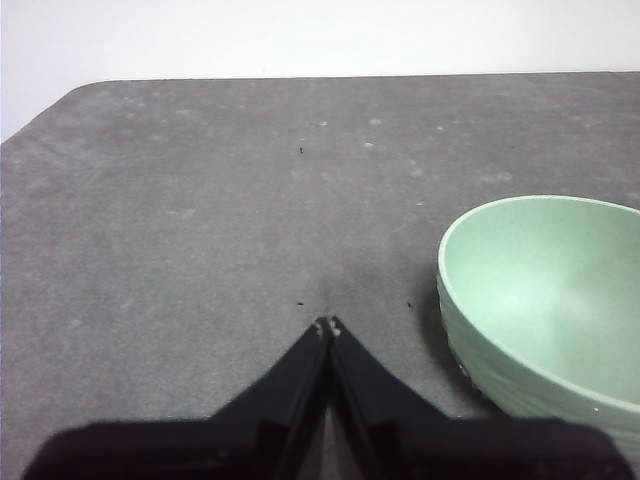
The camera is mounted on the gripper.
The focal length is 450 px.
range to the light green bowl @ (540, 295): 288 millimeters
